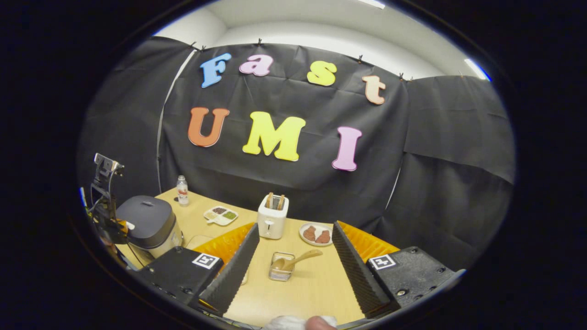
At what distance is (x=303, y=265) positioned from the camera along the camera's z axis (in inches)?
18.49

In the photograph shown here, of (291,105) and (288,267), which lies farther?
(291,105)

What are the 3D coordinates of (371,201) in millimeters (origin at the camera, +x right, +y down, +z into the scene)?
(533, 267, 936)

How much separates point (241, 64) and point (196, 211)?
1.187 meters

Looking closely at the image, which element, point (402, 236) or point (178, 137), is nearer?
point (402, 236)

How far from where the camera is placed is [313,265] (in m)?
0.475

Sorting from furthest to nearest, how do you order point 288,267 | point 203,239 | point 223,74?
point 223,74 > point 203,239 > point 288,267

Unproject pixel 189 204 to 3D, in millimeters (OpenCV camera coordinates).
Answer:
(-654, 250, 715)

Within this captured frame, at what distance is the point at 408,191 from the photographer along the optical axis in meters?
0.783

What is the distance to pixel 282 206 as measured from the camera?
0.693 meters

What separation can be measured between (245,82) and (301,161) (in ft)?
2.447

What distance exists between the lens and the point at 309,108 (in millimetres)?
894

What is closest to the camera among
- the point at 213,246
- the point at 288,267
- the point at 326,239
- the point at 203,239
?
the point at 213,246

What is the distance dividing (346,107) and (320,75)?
335 millimetres

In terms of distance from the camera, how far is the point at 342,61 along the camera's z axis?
2.729ft

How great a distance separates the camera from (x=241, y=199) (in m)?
0.941

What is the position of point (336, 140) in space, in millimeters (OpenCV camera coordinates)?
(259, -200, 905)

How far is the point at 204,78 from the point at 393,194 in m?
1.776

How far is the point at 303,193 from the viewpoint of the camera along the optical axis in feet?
3.080

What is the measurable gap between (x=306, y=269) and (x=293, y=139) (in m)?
0.806

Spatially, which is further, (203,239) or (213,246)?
(203,239)

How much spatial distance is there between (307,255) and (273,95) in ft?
3.259

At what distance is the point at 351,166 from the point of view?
36.00 inches
